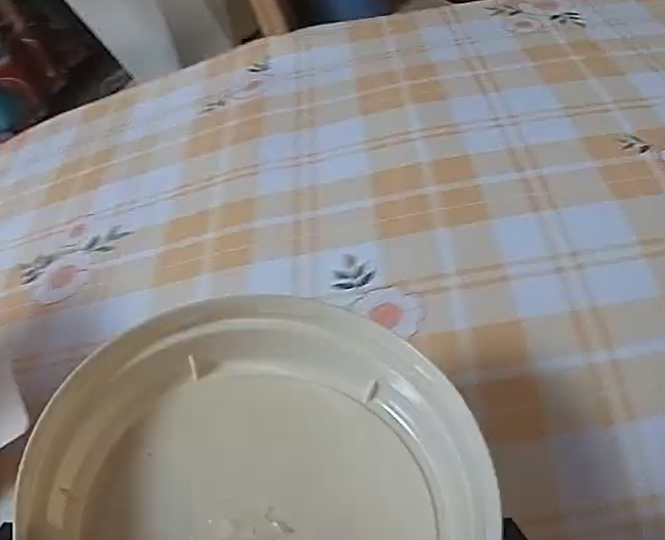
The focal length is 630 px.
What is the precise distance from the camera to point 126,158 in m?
0.389

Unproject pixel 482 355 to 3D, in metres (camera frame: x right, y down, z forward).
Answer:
(0.053, 0.029, 0.216)

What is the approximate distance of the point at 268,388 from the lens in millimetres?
131

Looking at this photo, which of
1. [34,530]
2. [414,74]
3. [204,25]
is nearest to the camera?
[34,530]

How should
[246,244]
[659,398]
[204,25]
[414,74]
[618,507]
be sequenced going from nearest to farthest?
[618,507] < [659,398] < [246,244] < [414,74] < [204,25]

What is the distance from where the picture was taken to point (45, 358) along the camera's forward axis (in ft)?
0.898

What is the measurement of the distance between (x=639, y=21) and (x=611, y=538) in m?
0.344

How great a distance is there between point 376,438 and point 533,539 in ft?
0.253

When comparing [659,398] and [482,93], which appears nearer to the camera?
[659,398]

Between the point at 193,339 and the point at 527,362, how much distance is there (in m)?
0.126

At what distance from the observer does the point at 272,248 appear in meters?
0.284

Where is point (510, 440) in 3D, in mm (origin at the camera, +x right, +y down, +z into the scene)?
(57, 52, 190)

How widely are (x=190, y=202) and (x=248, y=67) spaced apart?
151 mm

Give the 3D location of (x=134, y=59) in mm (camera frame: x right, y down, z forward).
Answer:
(-163, -185, 504)

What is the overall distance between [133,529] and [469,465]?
2.65 inches

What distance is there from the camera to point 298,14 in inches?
18.91

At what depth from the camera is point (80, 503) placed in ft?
0.373

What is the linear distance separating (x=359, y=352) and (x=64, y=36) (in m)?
0.599

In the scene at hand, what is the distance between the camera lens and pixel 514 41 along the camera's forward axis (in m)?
0.373

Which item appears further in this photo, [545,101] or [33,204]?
[33,204]

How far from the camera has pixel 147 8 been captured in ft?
1.503

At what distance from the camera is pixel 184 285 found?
282 millimetres

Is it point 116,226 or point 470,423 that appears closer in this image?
point 470,423
